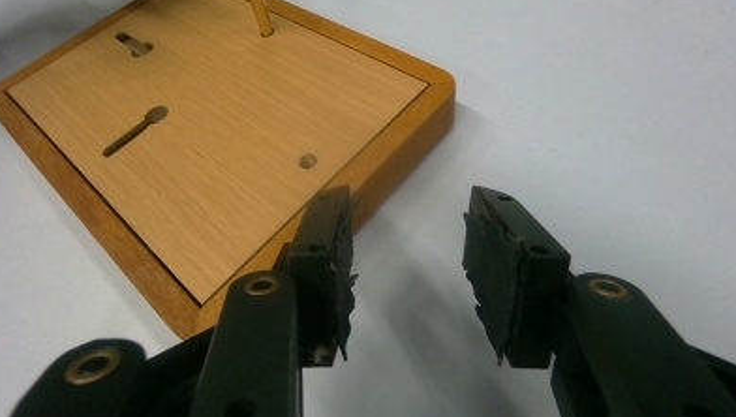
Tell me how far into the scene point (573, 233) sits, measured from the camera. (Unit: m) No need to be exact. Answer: Approximately 0.13 m.
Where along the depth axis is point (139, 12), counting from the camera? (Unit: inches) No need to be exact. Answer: Roughly 8 in from the viewpoint.
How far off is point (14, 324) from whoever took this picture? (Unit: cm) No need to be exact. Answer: Approximately 14 cm.
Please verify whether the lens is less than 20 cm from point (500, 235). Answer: Yes.
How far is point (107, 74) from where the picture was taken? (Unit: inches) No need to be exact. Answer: About 7 in from the camera.
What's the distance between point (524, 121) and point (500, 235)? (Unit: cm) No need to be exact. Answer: They're about 10 cm apart.
